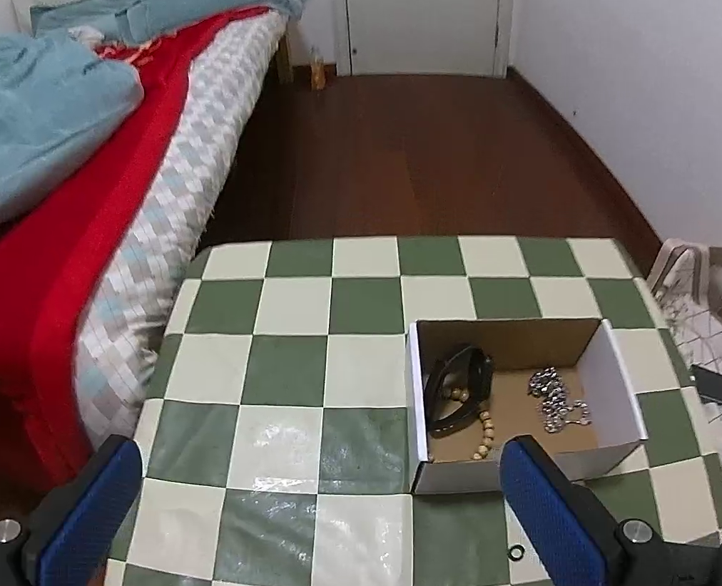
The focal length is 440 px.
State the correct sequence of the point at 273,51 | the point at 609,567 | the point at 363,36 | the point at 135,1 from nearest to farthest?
the point at 609,567, the point at 273,51, the point at 135,1, the point at 363,36

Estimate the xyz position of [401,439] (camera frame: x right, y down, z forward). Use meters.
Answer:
(0.035, 0.122, 0.353)

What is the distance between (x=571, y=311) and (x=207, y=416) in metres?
0.39

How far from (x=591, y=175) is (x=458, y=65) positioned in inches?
42.22

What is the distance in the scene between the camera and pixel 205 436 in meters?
0.35

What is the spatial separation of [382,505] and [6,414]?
450 millimetres

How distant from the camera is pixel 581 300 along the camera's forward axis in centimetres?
45.6

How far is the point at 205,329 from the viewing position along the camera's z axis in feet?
1.42

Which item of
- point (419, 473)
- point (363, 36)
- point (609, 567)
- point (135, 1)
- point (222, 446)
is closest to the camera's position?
point (609, 567)

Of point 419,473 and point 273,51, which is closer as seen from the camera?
point 419,473

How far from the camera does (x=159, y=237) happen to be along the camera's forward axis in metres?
0.54

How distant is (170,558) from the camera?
0.27 m

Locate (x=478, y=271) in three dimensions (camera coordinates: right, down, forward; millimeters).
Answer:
(134, -24, 487)

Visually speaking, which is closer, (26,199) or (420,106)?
(26,199)

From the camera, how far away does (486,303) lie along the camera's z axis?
1.491ft

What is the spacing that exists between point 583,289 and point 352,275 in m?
0.27

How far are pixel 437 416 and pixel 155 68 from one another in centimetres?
112.3

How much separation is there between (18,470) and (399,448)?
1.848 feet

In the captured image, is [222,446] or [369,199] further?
[369,199]

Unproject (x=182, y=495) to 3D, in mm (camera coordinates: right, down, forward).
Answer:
(-144, 168, 311)

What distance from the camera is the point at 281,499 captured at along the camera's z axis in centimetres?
31.5

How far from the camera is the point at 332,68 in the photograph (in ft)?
6.94

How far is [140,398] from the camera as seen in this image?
40.2cm
